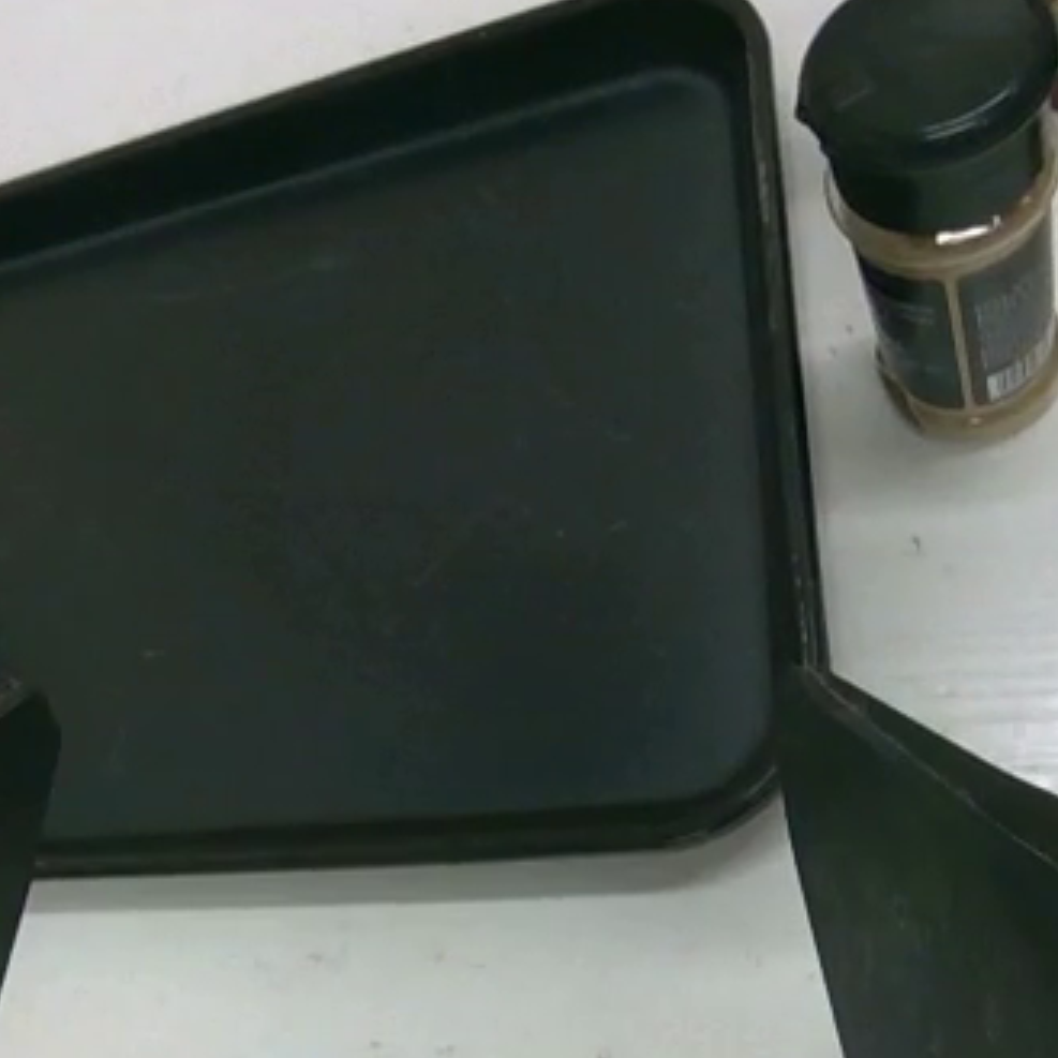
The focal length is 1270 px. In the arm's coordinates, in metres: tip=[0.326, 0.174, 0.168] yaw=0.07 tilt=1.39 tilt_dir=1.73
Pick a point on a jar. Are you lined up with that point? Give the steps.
Jar: pixel (930, 72)
Going straight down, the gripper lands at: (734, 928)
Error right in the picture ≈ 0.074 m
Error up in the picture ≈ 0.108 m
Picture right, in the arm's axes = (cos(yaw), sin(yaw)) = (cos(0.07), sin(0.07)) = (0.998, 0.070)
Picture up, in the arm's axes = (-sin(yaw), cos(yaw)) = (-0.070, 0.998)
Move = error right * picture right + error up * picture up = 0.074 * (0.998, 0.070) + 0.108 * (-0.070, 0.998) = (0.066, 0.113) m
Target = tip + move = (0.326, 0.174) + (0.066, 0.113) = (0.392, 0.287) m
Length of the move = sqrt(0.066^2 + 0.113^2) = 0.131 m
Lined up (within 0.02 m)? 0.131 >= 0.02, so no
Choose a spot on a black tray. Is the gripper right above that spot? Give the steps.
Black tray: pixel (336, 432)
Going straight down, the gripper lands at: (734, 928)
Error right in the picture ≈ -0.097 m
Error up in the picture ≈ 0.146 m
Picture right, in the arm's axes = (cos(yaw), sin(yaw)) = (cos(0.07), sin(0.07)) = (0.998, 0.070)
Picture up, in the arm's axes = (-sin(yaw), cos(yaw)) = (-0.070, 0.998)
Move = error right * picture right + error up * picture up = -0.097 * (0.998, 0.070) + 0.146 * (-0.070, 0.998) = (-0.107, 0.139) m
Target = tip + move = (0.326, 0.174) + (-0.107, 0.139) = (0.219, 0.313) m
Length of the move = sqrt((-0.107)^2 + 0.139^2) = 0.175 m
Lined up (within 0.02 m)? 0.175 >= 0.02, so no
